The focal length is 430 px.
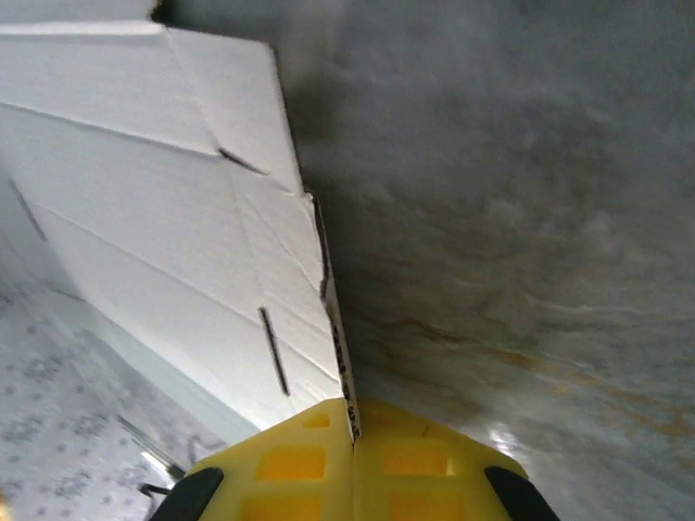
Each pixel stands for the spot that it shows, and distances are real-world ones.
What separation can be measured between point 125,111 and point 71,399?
2.311ft

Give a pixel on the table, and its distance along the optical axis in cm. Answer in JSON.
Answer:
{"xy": [521, 217], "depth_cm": 5.8}

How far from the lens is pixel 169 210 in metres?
0.13

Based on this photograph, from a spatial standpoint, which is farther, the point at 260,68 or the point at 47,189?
the point at 47,189

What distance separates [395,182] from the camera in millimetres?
68

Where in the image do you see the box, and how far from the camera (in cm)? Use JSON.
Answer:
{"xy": [153, 207], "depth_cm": 13.2}

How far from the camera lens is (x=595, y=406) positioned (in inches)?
2.64

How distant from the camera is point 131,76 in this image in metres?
0.10

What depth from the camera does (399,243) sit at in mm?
75

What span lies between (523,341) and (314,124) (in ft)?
0.17

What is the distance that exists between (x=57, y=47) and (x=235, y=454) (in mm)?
118

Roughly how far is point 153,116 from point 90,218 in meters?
0.10

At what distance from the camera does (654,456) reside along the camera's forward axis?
0.07 meters

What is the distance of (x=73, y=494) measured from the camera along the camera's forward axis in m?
0.65

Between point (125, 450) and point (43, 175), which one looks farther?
point (125, 450)

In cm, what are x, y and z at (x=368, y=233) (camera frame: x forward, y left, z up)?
(7.8, -0.4, 0.5)

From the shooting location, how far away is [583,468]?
7.6cm

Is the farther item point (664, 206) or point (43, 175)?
point (43, 175)

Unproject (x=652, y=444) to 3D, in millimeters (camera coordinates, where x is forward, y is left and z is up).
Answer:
(64, -46, -28)
